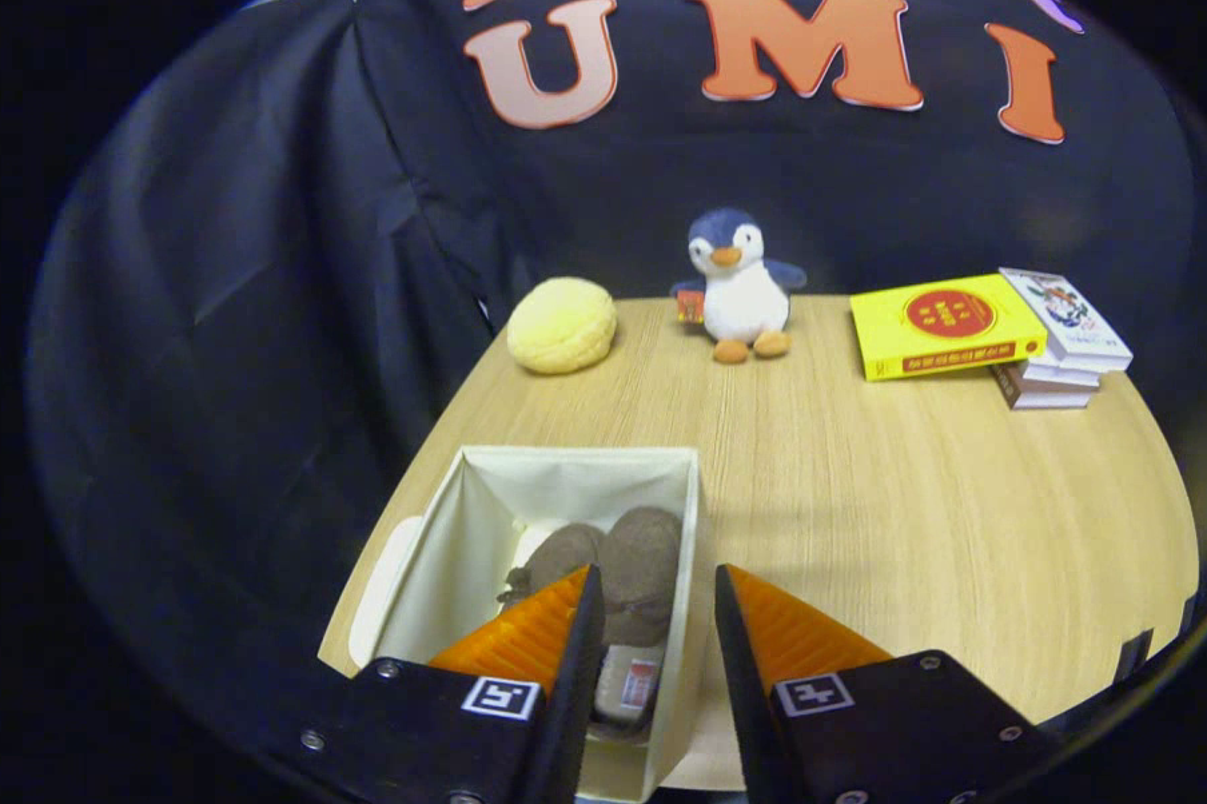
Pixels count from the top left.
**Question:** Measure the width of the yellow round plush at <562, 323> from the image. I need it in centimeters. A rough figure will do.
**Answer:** 16 centimeters

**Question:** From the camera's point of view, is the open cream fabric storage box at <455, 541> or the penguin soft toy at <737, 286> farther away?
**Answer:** The penguin soft toy

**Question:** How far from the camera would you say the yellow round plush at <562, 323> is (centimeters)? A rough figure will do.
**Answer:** 57 centimeters

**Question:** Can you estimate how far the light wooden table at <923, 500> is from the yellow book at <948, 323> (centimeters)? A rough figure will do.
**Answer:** 28 centimeters

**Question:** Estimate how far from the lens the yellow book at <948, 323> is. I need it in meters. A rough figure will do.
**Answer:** 0.48 meters

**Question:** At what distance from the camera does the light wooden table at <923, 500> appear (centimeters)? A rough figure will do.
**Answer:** 38 centimeters

